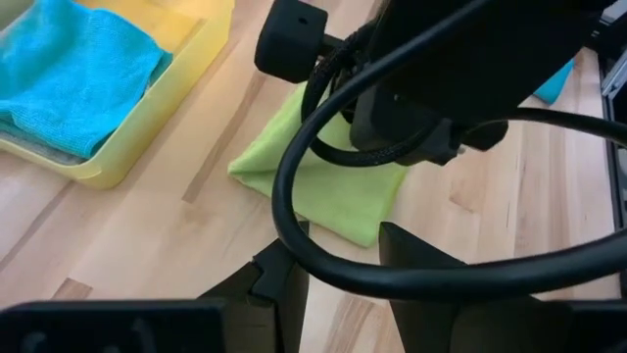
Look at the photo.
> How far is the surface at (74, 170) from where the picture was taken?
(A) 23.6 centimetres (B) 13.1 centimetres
A
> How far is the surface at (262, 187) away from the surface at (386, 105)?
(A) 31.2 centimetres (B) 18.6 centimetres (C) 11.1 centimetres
B
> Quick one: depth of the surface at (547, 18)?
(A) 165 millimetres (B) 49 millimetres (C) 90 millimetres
C
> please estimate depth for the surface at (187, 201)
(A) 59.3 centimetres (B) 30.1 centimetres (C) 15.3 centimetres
B
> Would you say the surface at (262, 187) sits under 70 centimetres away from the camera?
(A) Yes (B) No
A
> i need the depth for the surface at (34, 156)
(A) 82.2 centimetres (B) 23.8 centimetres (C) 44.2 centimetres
B
